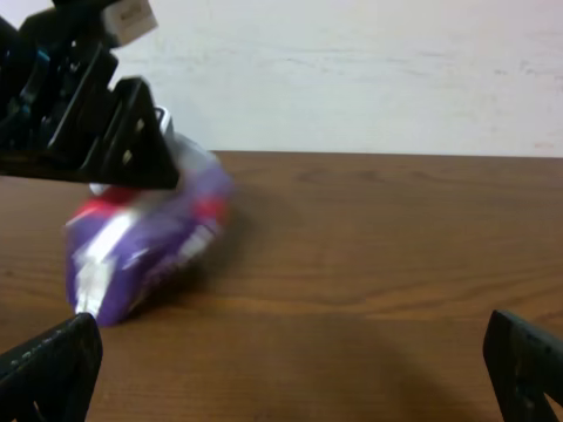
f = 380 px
What is the distance between the camera and the surface at (270,366)?
Answer:
275 millimeters from the camera.
quick check: the surface at (225,185) or the surface at (87,338) closer to cam?
Answer:
The surface at (87,338) is in front.
Can you tell me whether the surface at (205,41) or the surface at (424,312) is closer to the camera?
Answer:
Should be the surface at (424,312).
